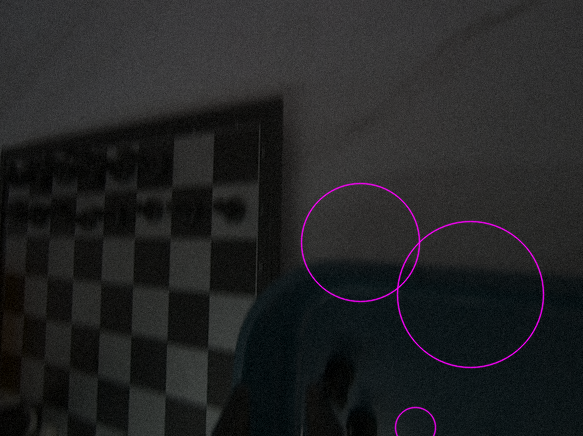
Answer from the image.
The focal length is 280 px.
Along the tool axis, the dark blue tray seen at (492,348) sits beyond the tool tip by 47 millimetres.
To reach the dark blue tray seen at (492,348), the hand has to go right.
